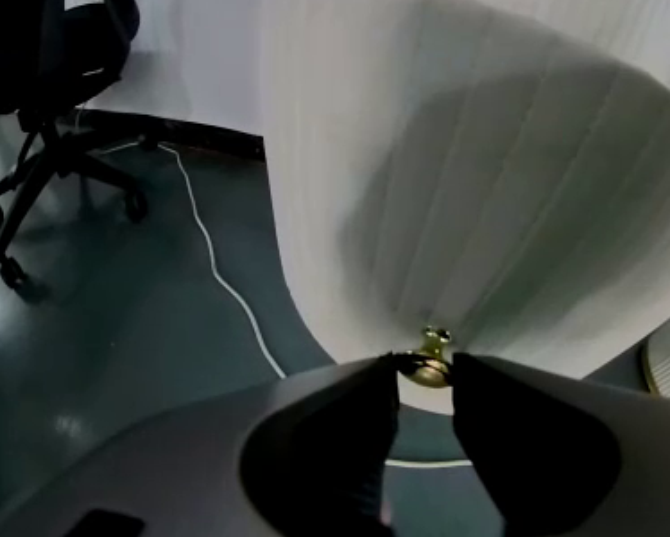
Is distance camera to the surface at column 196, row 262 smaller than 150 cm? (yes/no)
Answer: yes
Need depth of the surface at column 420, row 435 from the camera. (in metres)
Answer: 0.376 m
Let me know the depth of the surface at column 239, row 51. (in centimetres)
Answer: 60.5 cm
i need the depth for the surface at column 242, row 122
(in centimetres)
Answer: 76.0 cm
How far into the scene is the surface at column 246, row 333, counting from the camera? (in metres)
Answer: 0.497 m
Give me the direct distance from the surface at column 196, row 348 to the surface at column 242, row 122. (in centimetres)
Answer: 63.0 cm
